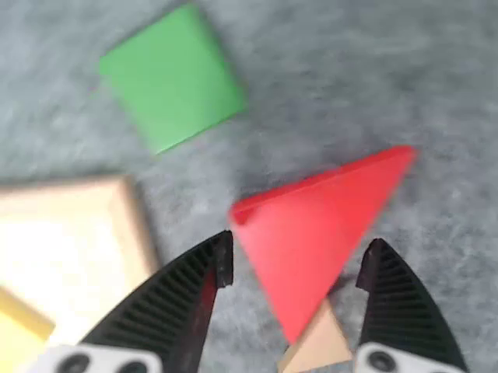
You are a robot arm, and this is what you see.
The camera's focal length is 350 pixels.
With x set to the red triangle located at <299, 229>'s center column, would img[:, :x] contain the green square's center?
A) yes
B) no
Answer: A
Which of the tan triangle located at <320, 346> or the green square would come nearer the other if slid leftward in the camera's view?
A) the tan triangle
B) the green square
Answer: A
